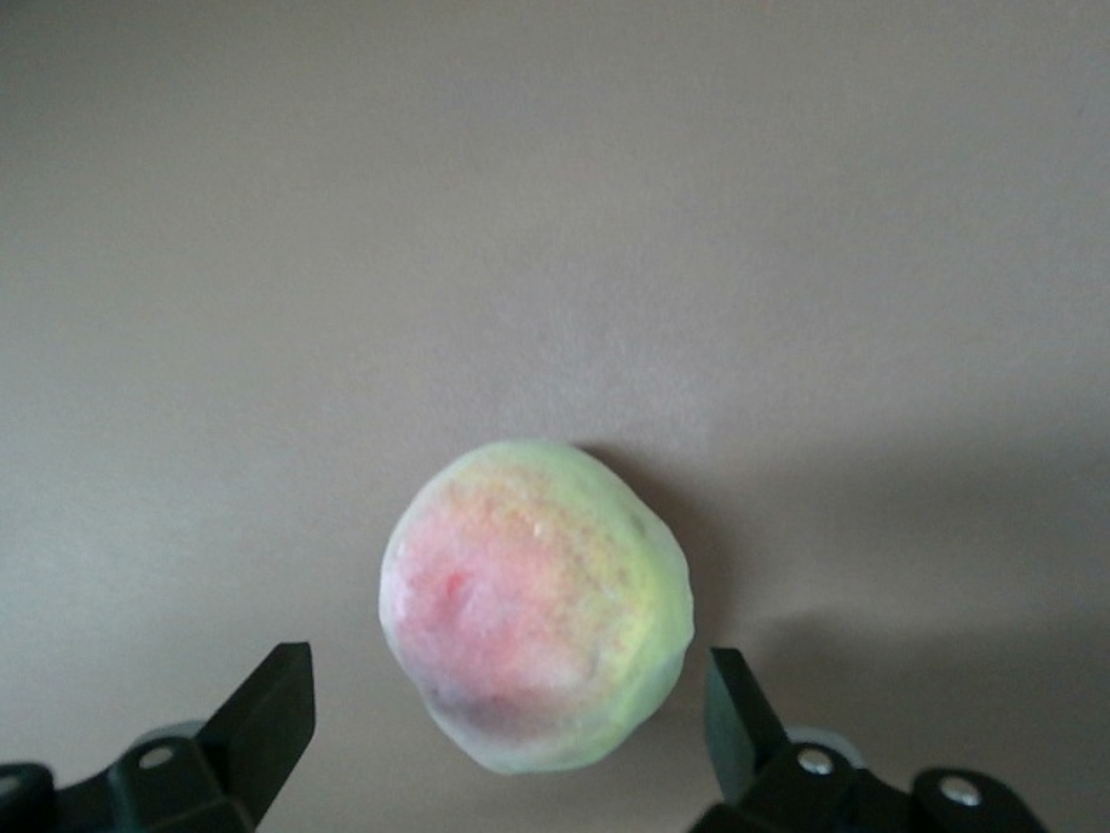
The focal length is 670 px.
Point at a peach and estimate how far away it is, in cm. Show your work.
Position in the image: (538, 606)
Endpoints: (420, 493), (645, 719)
Size in the image = √((645 - 420)² + (719 - 493)²) = 319 px
Physical size ≈ 7.6 cm
Distance = focal length × physical size / size in the image = 670 × 7.6 / 319 = 16.0 cm
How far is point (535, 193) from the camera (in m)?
0.215
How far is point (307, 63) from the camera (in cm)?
24.7
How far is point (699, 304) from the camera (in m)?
0.197
